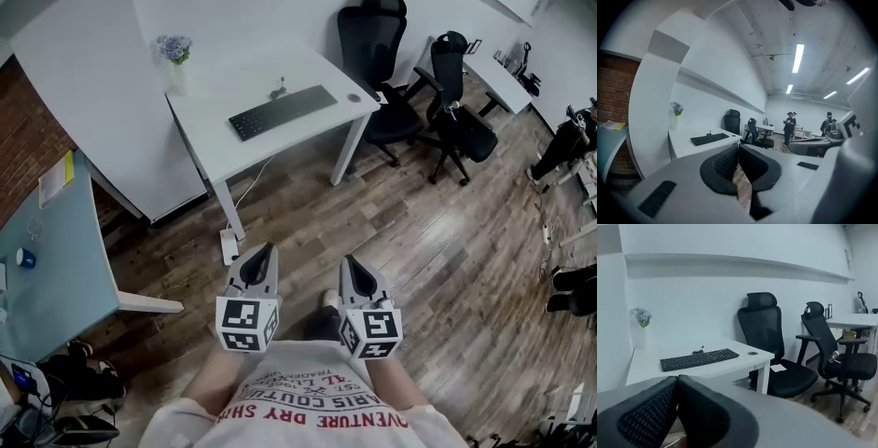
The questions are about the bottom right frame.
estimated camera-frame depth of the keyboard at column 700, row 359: 745 mm
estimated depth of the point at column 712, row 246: 967 mm
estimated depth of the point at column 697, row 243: 885 mm
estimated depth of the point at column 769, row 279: 1614 mm
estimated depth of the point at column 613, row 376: 679 mm
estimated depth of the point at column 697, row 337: 1191 mm
